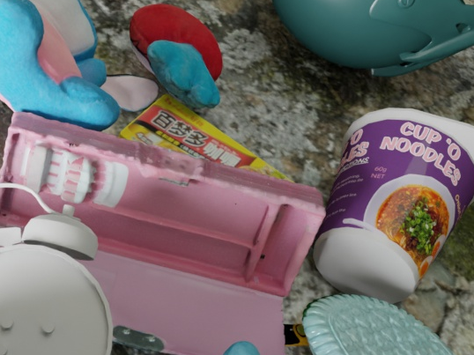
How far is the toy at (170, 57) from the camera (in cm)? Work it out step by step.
Endpoints: (138, 9), (218, 104)
Real span ~ 11.1 cm
Apparent span = sqrt((218 - 138)**2 + (104 - 9)**2) = 124 px
Focal length ~ 810 px
Depth = focal length * real span / apparent span = 810 * 11.1 / 124 = 72.5 cm
